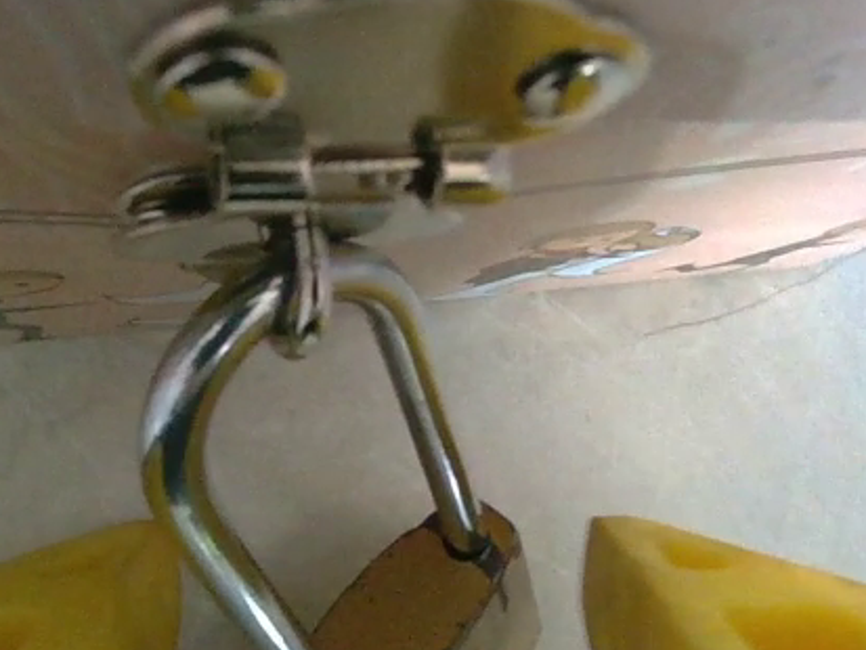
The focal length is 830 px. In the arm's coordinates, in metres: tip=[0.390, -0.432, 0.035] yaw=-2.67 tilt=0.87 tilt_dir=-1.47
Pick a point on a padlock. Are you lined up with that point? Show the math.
Padlock: at (407, 627)
Where the gripper would land if lowered straight down: (378, 563)
Offset right in the image ≈ -0.003 m
Offset up in the image ≈ -0.005 m
Image right, in the arm's axes = (cos(yaw), sin(yaw)) = (cos(-2.67), sin(-2.67)) = (-0.891, -0.454)
Image up, in the arm's axes = (-sin(yaw), cos(yaw)) = (0.454, -0.891)
Move = offset right · image right + offset up · image up = -0.003 · (-0.891, -0.454) + (-0.005) · (0.454, -0.891) = (0.000, 0.006) m
Goal = tip + move = (0.390, -0.432) + (0.000, 0.006) = (0.390, -0.426) m
Distance to move = √(0.000² + 0.006²) = 0.006 m
Lined up (within 0.02 m)? 0.006 < 0.02, so yes
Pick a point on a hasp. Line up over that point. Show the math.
Hasp: at (384, 95)
Where the gripper would land if lowered straight down: (378, 563)
Offset right in the image ≈ -0.025 m
Offset up in the image ≈ 0.023 m
Image right, in the arm's axes = (cos(yaw), sin(yaw)) = (cos(-2.67), sin(-2.67)) = (-0.891, -0.454)
Image up, in the arm's axes = (-sin(yaw), cos(yaw)) = (0.454, -0.891)
Move = offset right · image right + offset up · image up = -0.025 · (-0.891, -0.454) + 0.023 · (0.454, -0.891) = (0.033, -0.009) m
Goal = tip + move = (0.390, -0.432) + (0.033, -0.009) = (0.423, -0.441) m
Distance to move = √(0.033² + (-0.009)²) = 0.034 m
Lined up before moving (within 0.02 m)? 0.034 ≥ 0.02, so no
